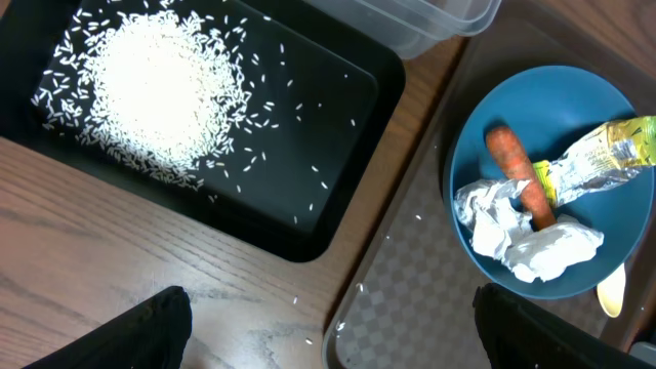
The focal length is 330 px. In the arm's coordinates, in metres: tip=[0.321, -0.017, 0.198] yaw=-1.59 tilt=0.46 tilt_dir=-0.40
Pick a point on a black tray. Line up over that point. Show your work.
Black tray: at (344, 71)
Spot straight below the gripper: (285, 215)
Offset right in the picture ≈ 0.051 m
Offset up in the picture ≈ 0.130 m
Picture right, in the arm's axes = (cos(yaw), sin(yaw)) = (cos(-1.59), sin(-1.59)) = (-0.019, -1.000)
Picture up, in the arm's axes = (-sin(yaw), cos(yaw)) = (1.000, -0.019)
Move = offset right × picture right + offset up × picture up = 0.051 × (-0.019, -1.000) + 0.130 × (1.000, -0.019) = (0.129, -0.053) m
Goal = tip + move = (0.321, -0.017) + (0.129, -0.053) = (0.450, -0.070) m
Length of the move = √(0.129² + (-0.053)²) = 0.139 m
Lined up before moving (within 0.02 m)? 0.139 ≥ 0.02, so no
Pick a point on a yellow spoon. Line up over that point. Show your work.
Yellow spoon: at (613, 302)
Spot straight below the gripper: (285, 215)
Offset right in the picture ≈ 0.343 m
Offset up in the picture ≈ -0.093 m
Picture right, in the arm's axes = (cos(yaw), sin(yaw)) = (cos(-1.59), sin(-1.59)) = (-0.019, -1.000)
Picture up, in the arm's axes = (-sin(yaw), cos(yaw)) = (1.000, -0.019)
Move = offset right × picture right + offset up × picture up = 0.343 × (-0.019, -1.000) + (-0.093) × (1.000, -0.019) = (-0.100, -0.341) m
Goal = tip + move = (0.321, -0.017) + (-0.100, -0.341) = (0.221, -0.358) m
Length of the move = √((-0.100)² + (-0.341)²) = 0.355 m
Lined up before moving (within 0.02 m)? 0.355 ≥ 0.02, so no
